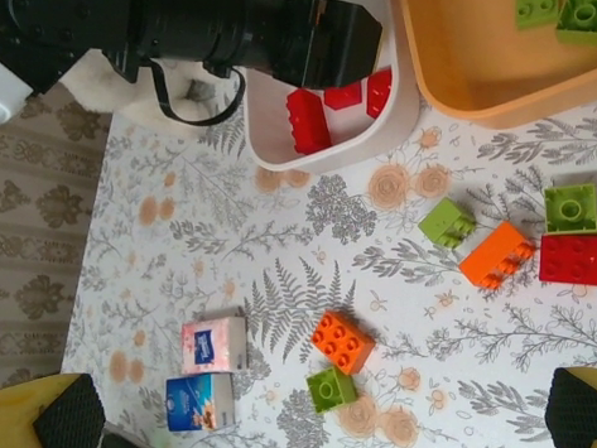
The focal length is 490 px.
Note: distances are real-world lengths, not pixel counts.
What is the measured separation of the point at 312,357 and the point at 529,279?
0.205m

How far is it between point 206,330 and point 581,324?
34.2cm

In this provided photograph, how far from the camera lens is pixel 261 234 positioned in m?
0.522

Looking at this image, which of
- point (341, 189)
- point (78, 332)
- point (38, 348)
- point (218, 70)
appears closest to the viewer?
point (218, 70)

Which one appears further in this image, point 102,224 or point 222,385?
point 102,224

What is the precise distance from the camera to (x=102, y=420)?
3.85 inches

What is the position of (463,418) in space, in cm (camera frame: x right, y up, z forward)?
(12.2, -14.3, 36.2)

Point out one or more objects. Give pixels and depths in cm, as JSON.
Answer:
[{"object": "red lego", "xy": [595, 260], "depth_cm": 30.5}]

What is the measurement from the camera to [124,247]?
68.1 cm

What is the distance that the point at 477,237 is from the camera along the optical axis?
1.233ft

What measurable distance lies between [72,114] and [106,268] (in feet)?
0.877

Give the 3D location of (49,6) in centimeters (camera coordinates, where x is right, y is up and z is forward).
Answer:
(-11.7, 10.2, 23.1)

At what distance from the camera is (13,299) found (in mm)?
743

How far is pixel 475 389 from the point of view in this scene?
36.0cm

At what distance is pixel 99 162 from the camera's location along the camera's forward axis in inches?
32.58

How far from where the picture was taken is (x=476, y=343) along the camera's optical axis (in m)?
0.364

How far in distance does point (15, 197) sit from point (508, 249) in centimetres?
69.1

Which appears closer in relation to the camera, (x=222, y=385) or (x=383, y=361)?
(x=383, y=361)
